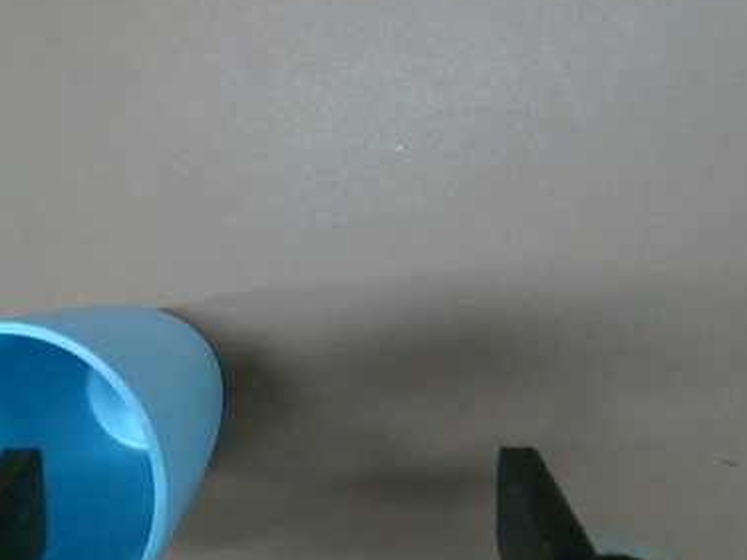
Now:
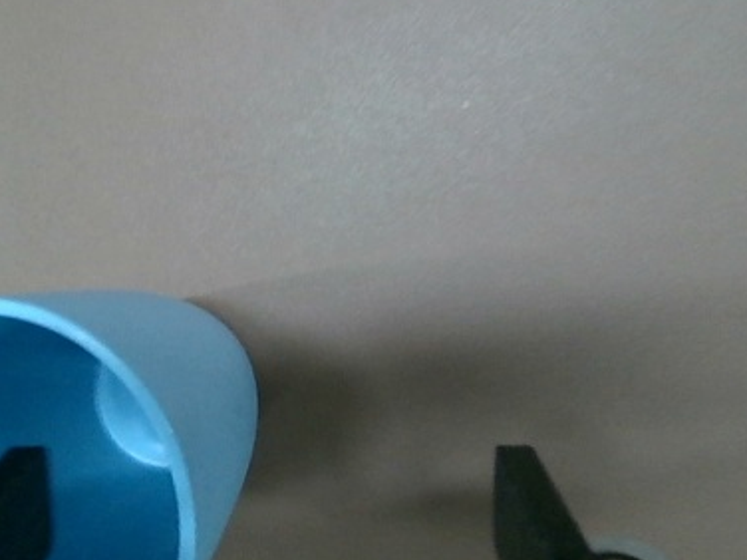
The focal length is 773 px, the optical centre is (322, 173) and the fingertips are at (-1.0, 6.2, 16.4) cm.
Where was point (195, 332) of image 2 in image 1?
[172, 340]
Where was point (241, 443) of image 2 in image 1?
[207, 431]
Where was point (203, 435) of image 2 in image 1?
[176, 426]
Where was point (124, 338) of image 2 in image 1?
[111, 348]
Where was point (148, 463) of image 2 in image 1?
[130, 447]
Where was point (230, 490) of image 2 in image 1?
[197, 464]
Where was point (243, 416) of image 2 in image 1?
[210, 408]
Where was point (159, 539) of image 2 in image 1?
[135, 513]
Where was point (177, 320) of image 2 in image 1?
[157, 330]
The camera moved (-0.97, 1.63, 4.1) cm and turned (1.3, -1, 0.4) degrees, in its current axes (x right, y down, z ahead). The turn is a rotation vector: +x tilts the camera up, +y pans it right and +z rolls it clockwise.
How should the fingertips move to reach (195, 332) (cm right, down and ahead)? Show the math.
In image 1: (172, 340)
Lens distortion: small
Corrected for the turn = (172, 340) rotated by (-1.3, 1, -0.4) degrees = (186, 359)
Disparity in y = 359 − 332 = 27 px
Pixels from centre = 359 − 173 = 186 px
Depth = (focal length × move down − pixels from centre × move ahead) / disparity = (773 × 1.63 − 186 × 4.1) / 27 = (1259.99 − 762.6) / 27 = 497.39 / 27 = 18.4 cm
Right of the camera = (x − centre x) × depth / focal length = (195 − 322) × 18.4 / 773 = -3.0 cm
Down from the camera = (y − centre y) × depth / focal length = (332 − 173) × 18.4 / 773 = 3.8 cm
Offset = (right, down, depth) − fingertips = (-3.0, 3.8, 18.4) − (-1.0, 6.2, 16.4) = (-2.0, -2.4, 2.0) cm
If I closed now, would that point be between the fingertips? no
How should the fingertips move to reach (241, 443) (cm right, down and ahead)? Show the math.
In image 1: (207, 431)
Lens distortion: small
Corrected for the turn = (207, 431) rotated by (-1.3, 1, -0.4) degrees = (222, 451)
Disparity in x = 222 − 241 = -19 px
Pixels from centre = 222 − 322 = -100 px
Depth = (focal length × move right − pixels from centre × move ahead) / disparity = (773 × (-0.97) − (-100) × 4.1) / (-19) = (-749.81 − (-410)) / (-19) = -339.81 / (-19) = 17.9 cm
Right of the camera = (x − centre x) × depth / focal length = (241 − 322) × 17.9 / 773 = -1.9 cm
Down from the camera = (y − centre y) × depth / focal length = (443 − 173) × 17.9 / 773 = 6.3 cm
Offset = (right, down, depth) − fingertips = (-1.9, 6.3, 17.9) − (-1.0, 6.2, 16.4) = (-0.9, 0.1, 1.5) cm
If I closed now, would that point be between the fingertips? maybe
